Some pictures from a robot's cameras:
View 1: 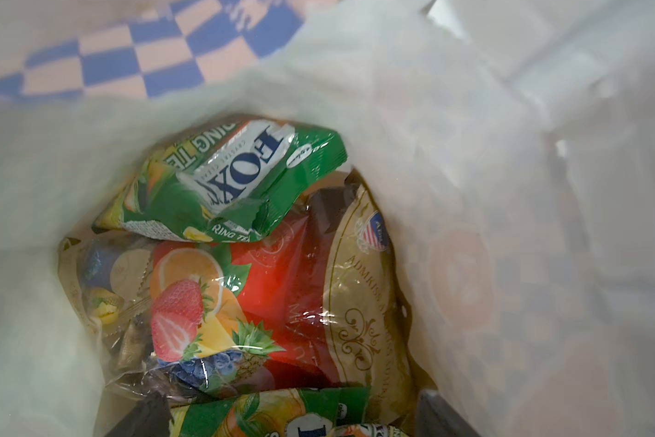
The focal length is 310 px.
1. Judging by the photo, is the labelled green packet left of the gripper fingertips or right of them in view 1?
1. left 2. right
1.
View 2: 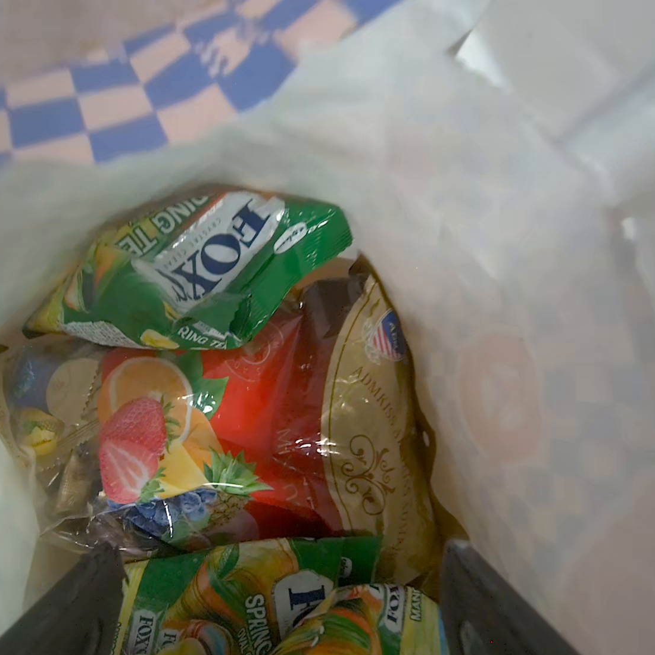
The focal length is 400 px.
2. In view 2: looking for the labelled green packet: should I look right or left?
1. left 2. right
1.
